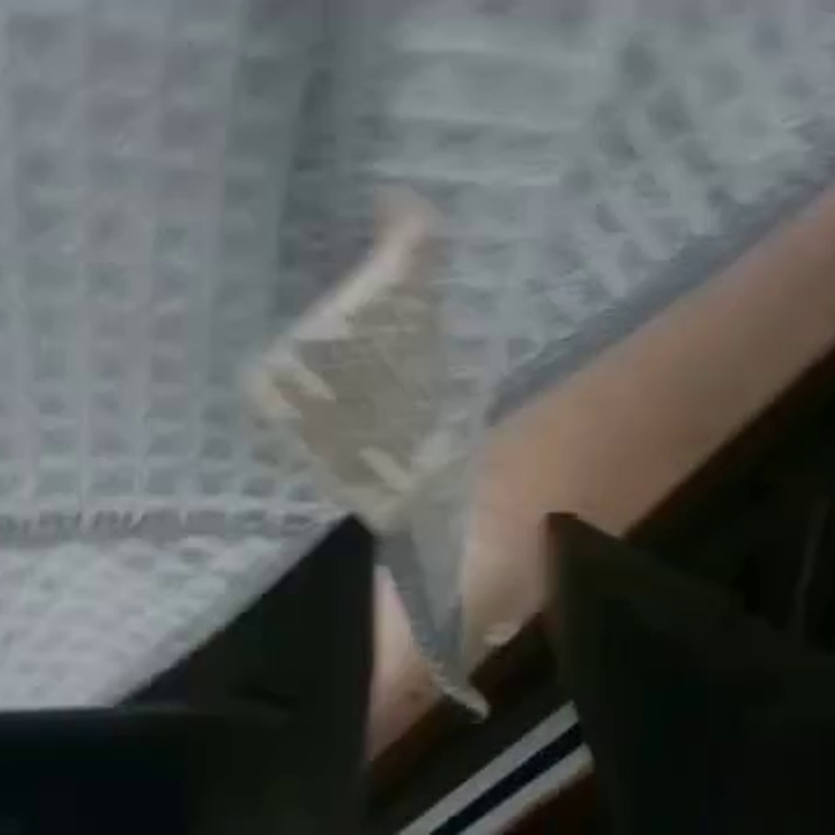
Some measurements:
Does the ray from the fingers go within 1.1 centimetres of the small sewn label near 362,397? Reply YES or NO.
NO
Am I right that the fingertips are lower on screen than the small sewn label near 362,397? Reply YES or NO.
YES
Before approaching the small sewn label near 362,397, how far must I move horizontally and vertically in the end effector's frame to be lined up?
1.7 centimetres left, 2.0 centimetres up
